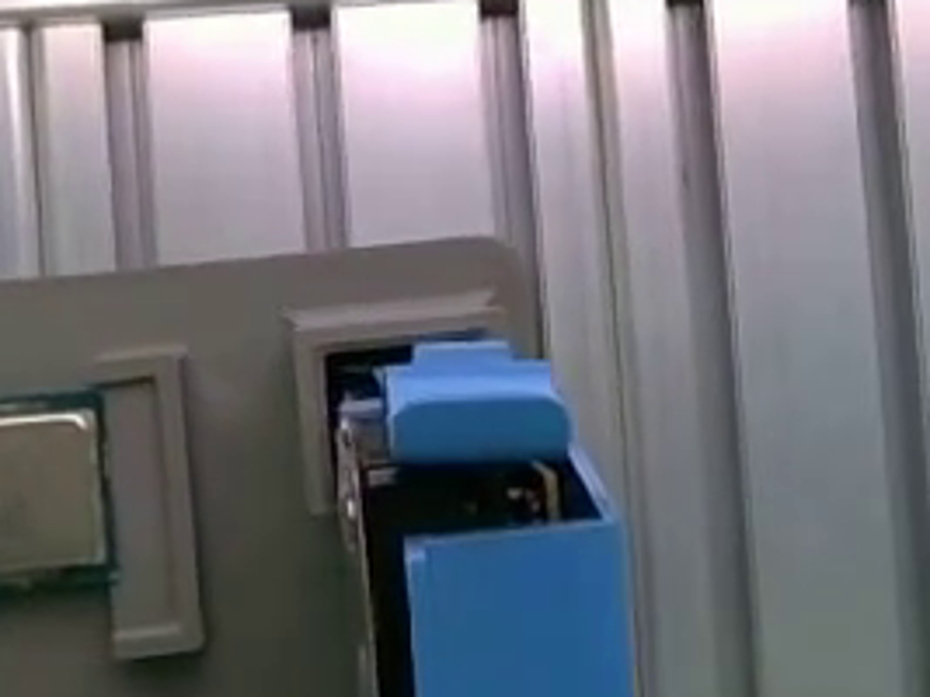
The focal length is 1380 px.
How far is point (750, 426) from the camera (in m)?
0.290
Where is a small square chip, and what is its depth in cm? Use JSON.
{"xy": [12, 465], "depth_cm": 26.4}
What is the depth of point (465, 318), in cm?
27.6
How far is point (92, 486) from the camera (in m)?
0.265
